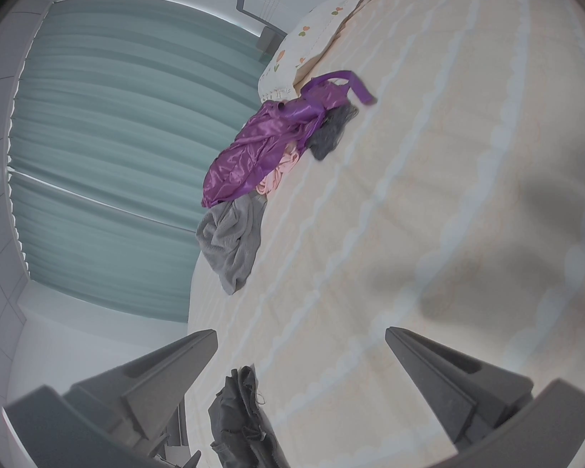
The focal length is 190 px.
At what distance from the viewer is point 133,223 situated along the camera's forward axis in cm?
139.5

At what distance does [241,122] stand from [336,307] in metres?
1.50

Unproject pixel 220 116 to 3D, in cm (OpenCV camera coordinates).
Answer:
(-53.5, -87.6, 119.6)

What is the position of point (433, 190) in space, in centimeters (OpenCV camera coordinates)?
(10.4, -3.3, 11.4)

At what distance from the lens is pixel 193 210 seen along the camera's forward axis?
5.023 feet

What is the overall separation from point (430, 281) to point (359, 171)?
0.428 feet

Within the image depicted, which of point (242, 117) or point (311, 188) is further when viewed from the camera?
point (242, 117)

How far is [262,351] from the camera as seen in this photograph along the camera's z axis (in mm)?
245

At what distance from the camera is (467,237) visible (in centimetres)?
8.8

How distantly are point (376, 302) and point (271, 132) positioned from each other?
0.32m

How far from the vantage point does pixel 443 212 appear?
0.344ft

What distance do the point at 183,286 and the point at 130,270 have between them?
25.01 inches

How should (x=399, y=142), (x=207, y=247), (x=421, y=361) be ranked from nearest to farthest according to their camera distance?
(x=421, y=361)
(x=399, y=142)
(x=207, y=247)

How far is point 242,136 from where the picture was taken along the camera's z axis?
0.36 metres

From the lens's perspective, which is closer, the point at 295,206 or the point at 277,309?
the point at 277,309

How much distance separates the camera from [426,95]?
129 millimetres

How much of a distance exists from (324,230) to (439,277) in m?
0.13

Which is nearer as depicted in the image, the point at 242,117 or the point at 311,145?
the point at 311,145

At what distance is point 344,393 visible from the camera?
121 millimetres

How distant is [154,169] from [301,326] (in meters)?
1.64

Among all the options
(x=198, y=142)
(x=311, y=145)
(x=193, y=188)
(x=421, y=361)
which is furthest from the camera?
(x=193, y=188)

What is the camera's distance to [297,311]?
0.21 metres

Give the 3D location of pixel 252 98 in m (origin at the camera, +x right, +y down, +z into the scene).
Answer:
(-0.306, -1.015, 1.198)
